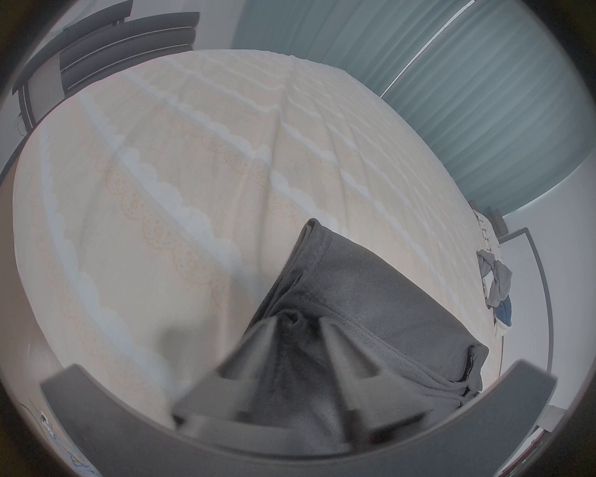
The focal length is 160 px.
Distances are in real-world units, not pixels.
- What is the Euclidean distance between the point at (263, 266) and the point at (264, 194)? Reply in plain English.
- It's about 0.053 metres.
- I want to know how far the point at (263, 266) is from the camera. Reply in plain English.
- That's 0.097 metres.
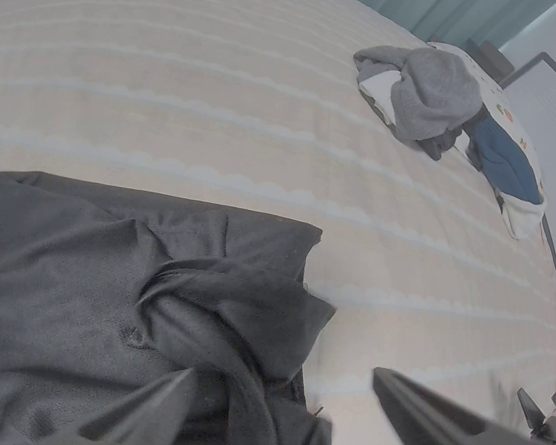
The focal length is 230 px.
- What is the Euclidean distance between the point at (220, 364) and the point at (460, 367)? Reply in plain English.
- It's about 0.289 metres.
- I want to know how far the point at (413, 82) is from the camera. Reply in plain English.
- That's 0.294 metres.
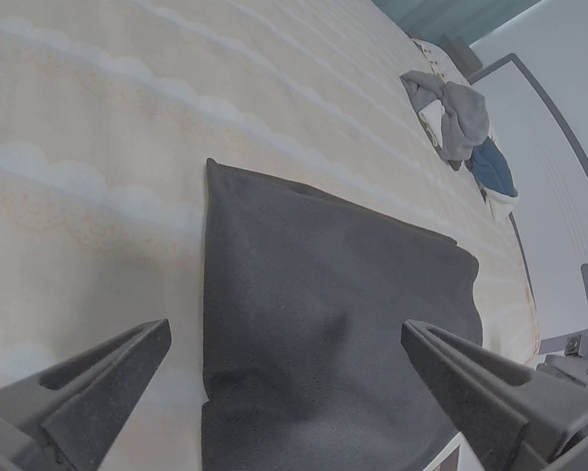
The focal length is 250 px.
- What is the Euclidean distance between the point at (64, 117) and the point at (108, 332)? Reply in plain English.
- It's about 0.101 metres.
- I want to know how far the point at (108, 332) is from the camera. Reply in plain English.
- That's 0.084 metres.
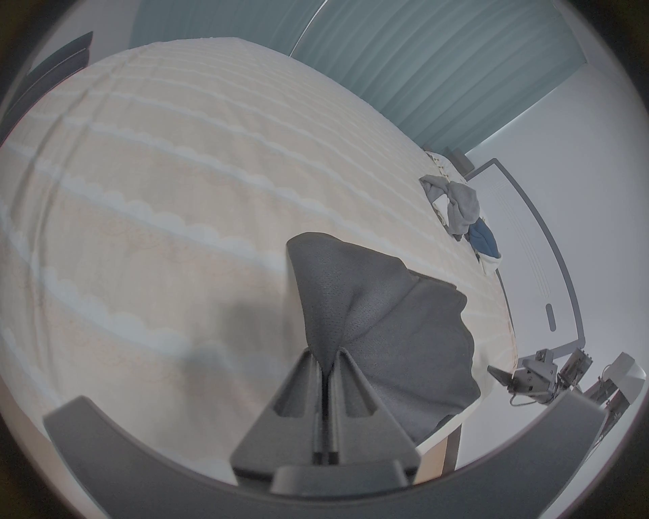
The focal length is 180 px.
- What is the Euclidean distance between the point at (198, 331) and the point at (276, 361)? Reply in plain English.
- It's about 0.054 metres.
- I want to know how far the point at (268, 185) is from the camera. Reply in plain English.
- That's 0.164 metres.
